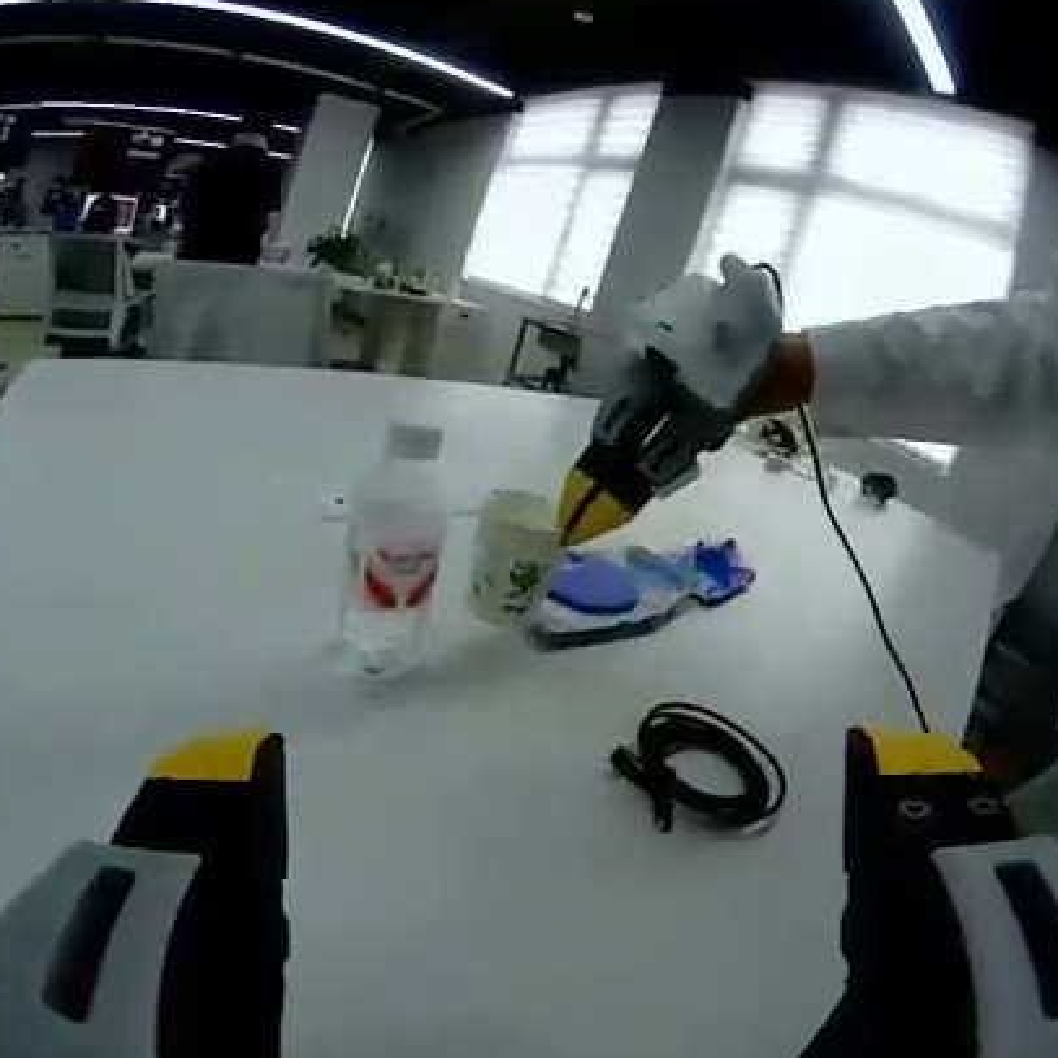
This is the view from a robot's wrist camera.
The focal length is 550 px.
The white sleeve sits 0.287 m from the camera.
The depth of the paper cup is 0.360 m.
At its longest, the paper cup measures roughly 0.092 m.
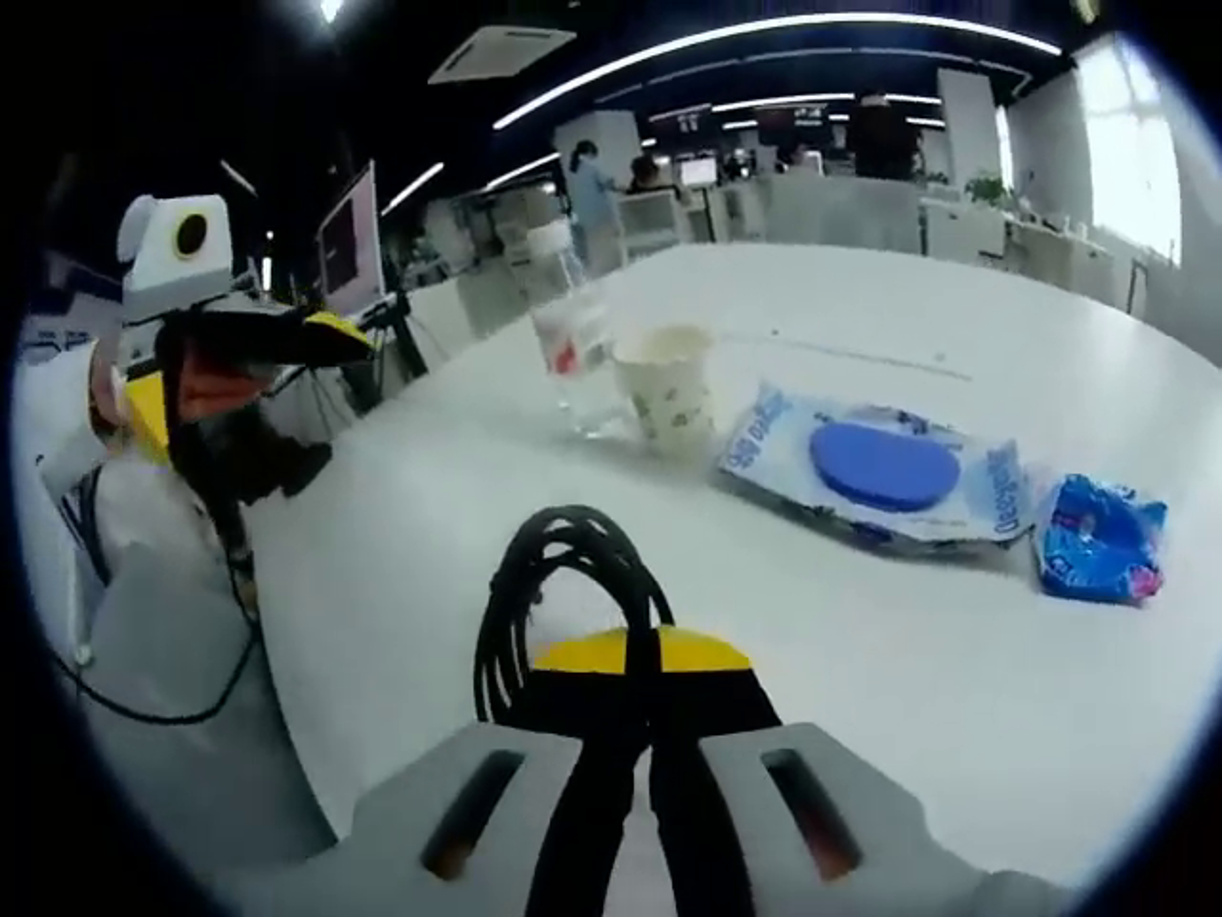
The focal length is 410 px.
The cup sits 0.249 m from the camera.
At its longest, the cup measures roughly 0.094 m.
